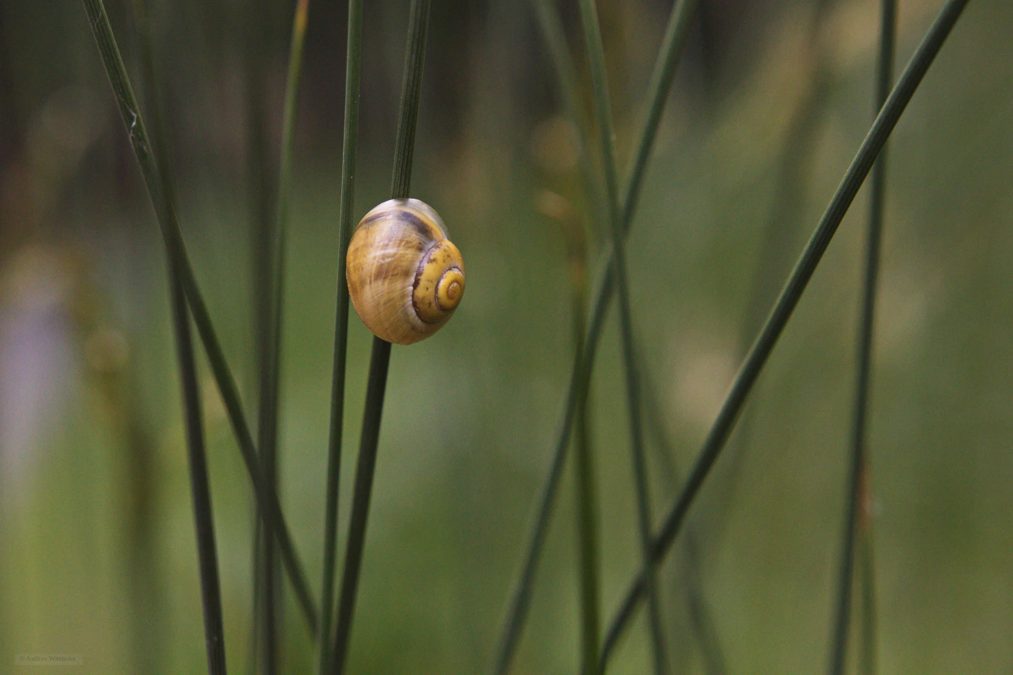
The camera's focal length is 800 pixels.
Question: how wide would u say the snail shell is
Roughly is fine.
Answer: roughly 2cm

